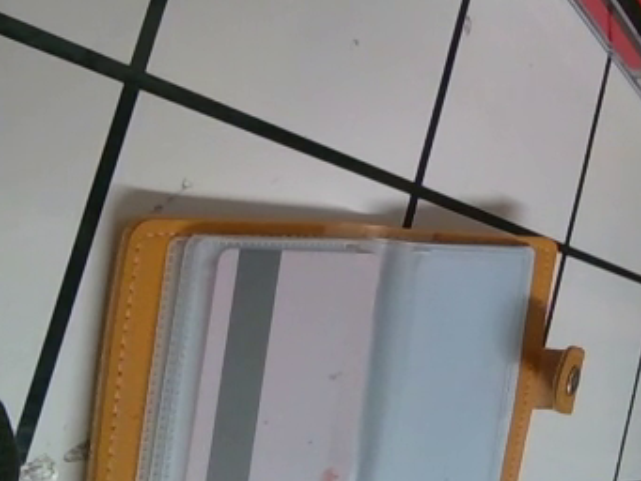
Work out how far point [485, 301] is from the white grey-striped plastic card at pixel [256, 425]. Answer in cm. Somewhere around 8.6 centimetres.
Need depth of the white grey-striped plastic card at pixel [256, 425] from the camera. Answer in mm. Roughly 185 millimetres from the viewpoint.
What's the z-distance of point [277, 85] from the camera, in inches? Roughly 7.2 inches from the viewpoint.
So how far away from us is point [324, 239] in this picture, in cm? Maybe 19.2 centimetres.
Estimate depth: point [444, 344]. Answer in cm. That's 22.7 centimetres.
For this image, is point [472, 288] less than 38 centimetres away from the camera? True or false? true
